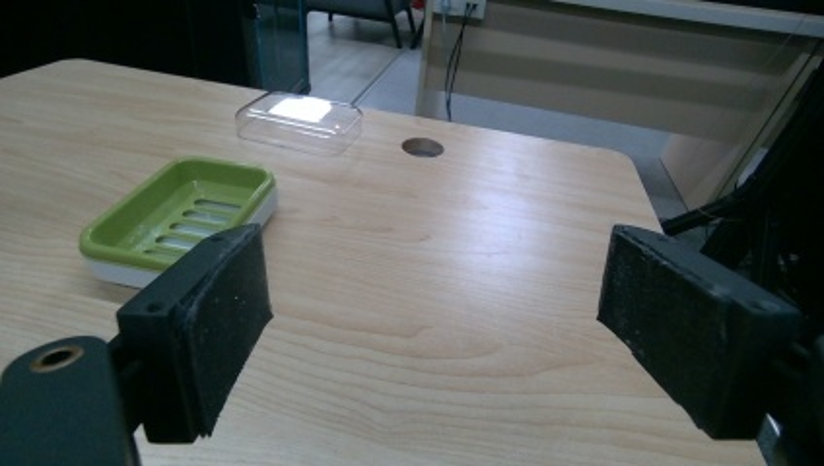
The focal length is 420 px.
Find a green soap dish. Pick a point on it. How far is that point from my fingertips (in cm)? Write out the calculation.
Where the fingertips would meet: at (444, 257), depth ≈ 11.2 cm
Green soap dish: at (206, 195), depth ≈ 36.1 cm
Ahead = object depth - fingertip depth = 36.1 - 11.2 = 24.9 cm
Right of the fingertips ≈ -18.4 cm
Down from the fingertips ≈ -3.9 cm
Straight-line distance = sqrt(ahead^2 + right^2 + down^2) = sqrt(24.9^2 + (-18.4)^2 + (-3.9)^2) = 31.2 cm
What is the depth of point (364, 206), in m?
0.387
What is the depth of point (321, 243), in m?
0.342
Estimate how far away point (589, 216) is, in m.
0.401
